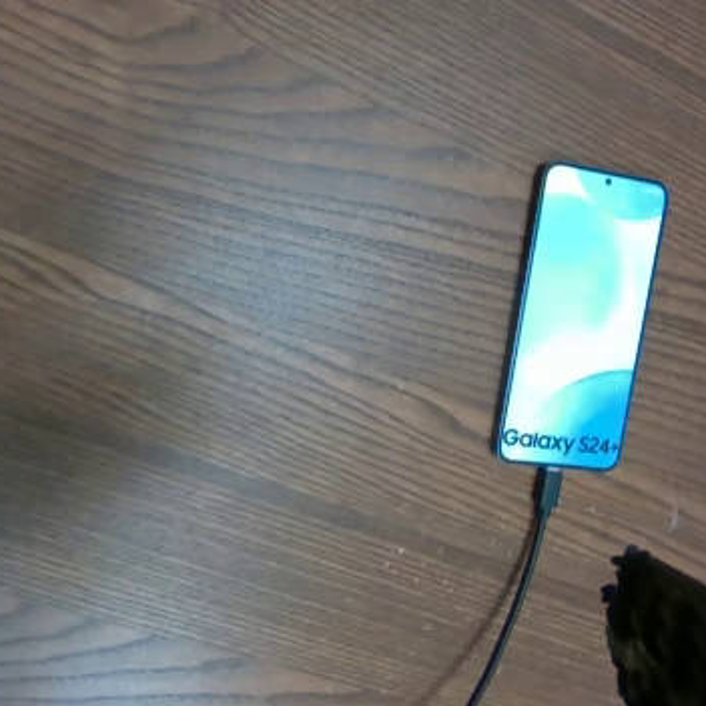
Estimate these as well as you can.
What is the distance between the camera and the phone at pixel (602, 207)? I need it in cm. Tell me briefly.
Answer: 33.7cm from the camera.
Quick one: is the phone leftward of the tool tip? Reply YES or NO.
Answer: NO
